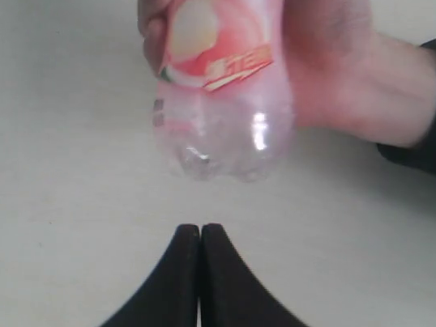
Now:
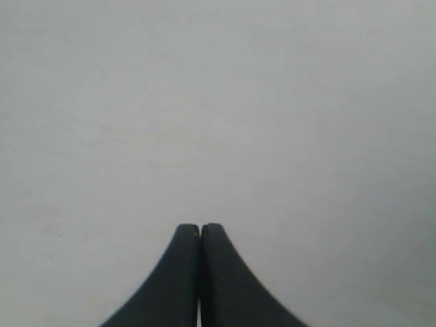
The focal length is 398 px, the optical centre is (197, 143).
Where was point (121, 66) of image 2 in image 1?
[112, 38]
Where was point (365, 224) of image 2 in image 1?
[373, 212]
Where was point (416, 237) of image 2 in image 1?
[425, 226]
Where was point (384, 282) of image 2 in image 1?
[391, 272]
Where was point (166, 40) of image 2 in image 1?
hidden
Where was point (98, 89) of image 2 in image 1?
[87, 63]
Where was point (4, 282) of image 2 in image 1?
out of view
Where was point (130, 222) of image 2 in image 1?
[123, 207]
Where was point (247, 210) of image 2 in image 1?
[248, 196]
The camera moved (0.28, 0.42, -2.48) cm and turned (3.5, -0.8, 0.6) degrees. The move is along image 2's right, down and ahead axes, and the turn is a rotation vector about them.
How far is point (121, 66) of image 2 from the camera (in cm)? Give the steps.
Match in image 1: (112, 38)
Lens distortion: small
With the camera's turn undone = (112, 38) rotated by (-3.5, 0.8, -0.6) degrees = (118, 65)
Parallax in x = 118 - 121 = -3 px, too small to triangulate
Depth: about 35.3 cm
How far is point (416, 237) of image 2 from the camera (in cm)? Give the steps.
Match in image 1: (425, 226)
Lens distortion: small
With the camera's turn undone = (425, 226) rotated by (-3.5, 0.8, -0.6) degrees = (437, 250)
Parallax in x = 437 - 416 = 21 px
Pixels from centre = 437 - 197 = 240 px
Depth = (focal length * move right - pixels from centre * move ahead) / parallax = (398 * 0.28 - 240 * (-2.48)) / 21 = (111.44 - (-595.2)) / 21 = 706.64 / 21 = 33.6 cm
